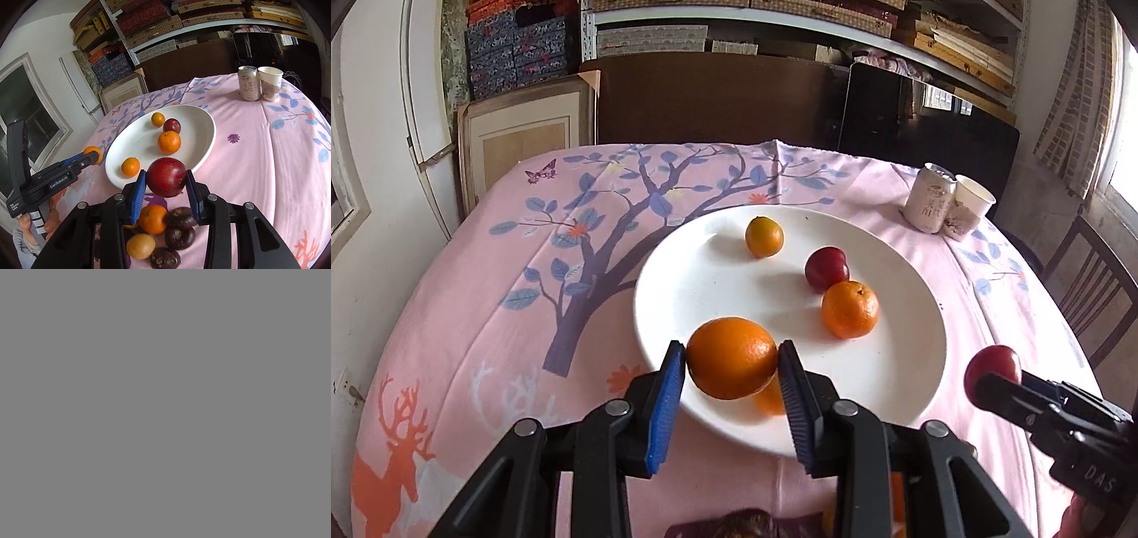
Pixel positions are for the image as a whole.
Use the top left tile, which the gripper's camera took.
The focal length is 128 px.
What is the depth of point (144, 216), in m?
0.149
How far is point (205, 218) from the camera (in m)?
0.064
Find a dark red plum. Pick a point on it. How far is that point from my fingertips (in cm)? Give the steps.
Where the fingertips would meet: pixel (167, 176), depth ≈ 12.9 cm
Dark red plum: pixel (166, 177), depth ≈ 11.1 cm
Ahead = object depth − fingertip depth = 11.1 − 12.9 = -1.8 cm
Right of the fingertips ≈ -0.1 cm
Down from the fingertips ≈ -0.4 cm
Distance = √(ahead² + right² + down²) = √((-1.8)² + (-0.1)² + (-0.4)²) = 1.8 cm
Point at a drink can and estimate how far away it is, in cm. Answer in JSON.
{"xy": [248, 83], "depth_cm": 25.3}
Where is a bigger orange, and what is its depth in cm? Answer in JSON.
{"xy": [169, 142], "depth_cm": 23.3}
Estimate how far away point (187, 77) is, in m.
1.006
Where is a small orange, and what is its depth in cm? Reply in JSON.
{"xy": [158, 119], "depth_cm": 32.7}
